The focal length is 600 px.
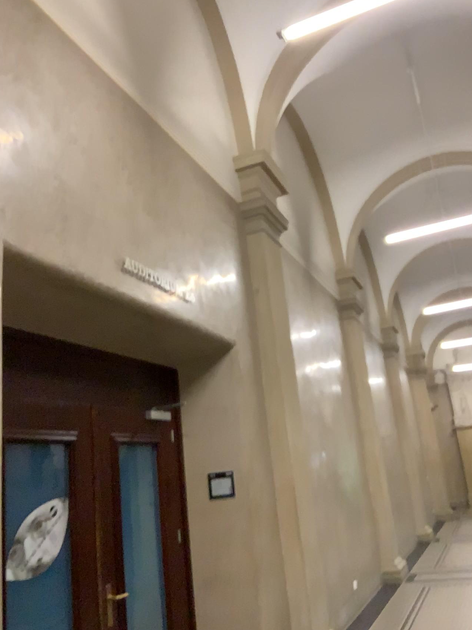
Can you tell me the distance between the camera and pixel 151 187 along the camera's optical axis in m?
4.18

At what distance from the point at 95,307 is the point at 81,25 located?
1744 millimetres

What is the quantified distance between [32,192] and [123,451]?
6.38 feet

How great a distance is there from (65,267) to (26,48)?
3.80ft

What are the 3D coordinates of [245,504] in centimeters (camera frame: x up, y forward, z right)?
(-150, 475, 8)

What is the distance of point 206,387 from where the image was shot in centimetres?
497

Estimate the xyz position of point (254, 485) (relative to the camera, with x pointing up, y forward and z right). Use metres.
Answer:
(-1.36, 4.82, 0.15)

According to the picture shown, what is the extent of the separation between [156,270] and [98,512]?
158 centimetres

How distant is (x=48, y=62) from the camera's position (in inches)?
129

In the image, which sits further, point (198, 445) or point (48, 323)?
point (198, 445)

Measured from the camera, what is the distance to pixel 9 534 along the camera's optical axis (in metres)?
3.06

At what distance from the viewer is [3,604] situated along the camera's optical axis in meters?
2.91

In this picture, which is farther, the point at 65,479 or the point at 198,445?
the point at 198,445

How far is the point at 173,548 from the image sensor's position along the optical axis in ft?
14.5

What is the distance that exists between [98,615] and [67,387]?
1.37 meters

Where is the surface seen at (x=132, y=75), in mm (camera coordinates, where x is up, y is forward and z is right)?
(1697, 4264, -740)

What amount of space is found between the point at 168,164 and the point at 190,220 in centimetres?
48

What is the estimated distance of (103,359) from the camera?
416cm

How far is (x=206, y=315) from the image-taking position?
4.69 metres

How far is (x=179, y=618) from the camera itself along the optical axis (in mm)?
4295
